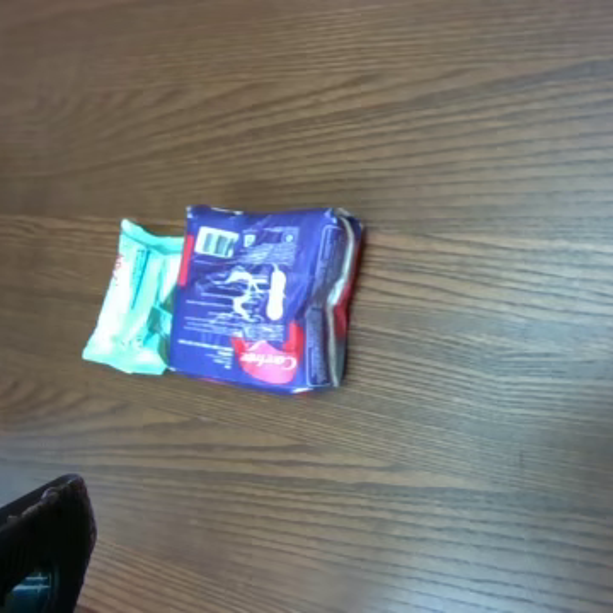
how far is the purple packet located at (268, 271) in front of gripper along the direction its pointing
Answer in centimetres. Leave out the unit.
27.5
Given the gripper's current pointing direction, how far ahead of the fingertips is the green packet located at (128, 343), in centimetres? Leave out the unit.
32.1
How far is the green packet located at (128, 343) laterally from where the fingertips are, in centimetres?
18.7 to the left
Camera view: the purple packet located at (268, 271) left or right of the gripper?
left
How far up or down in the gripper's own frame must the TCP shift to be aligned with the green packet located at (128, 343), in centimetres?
14.3 down
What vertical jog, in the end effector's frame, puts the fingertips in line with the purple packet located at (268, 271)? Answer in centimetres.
6.3 down
